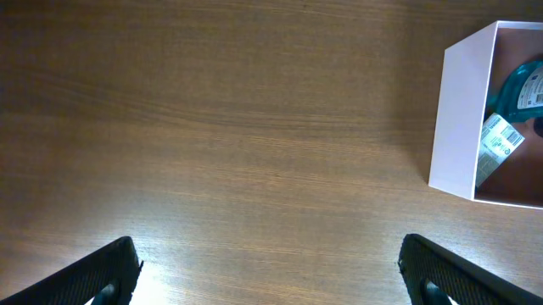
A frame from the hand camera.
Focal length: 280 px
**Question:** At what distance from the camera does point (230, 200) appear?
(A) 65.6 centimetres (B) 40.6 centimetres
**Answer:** (B) 40.6 centimetres

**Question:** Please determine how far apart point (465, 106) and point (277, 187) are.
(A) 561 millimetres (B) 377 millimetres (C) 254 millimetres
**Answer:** (C) 254 millimetres

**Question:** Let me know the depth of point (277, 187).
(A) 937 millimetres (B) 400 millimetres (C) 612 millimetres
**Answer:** (B) 400 millimetres

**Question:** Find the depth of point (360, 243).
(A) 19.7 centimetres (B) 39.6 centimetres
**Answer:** (B) 39.6 centimetres

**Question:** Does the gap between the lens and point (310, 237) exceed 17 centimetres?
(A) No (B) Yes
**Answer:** (B) Yes

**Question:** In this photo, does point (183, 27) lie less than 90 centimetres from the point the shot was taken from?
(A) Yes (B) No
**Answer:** (A) Yes

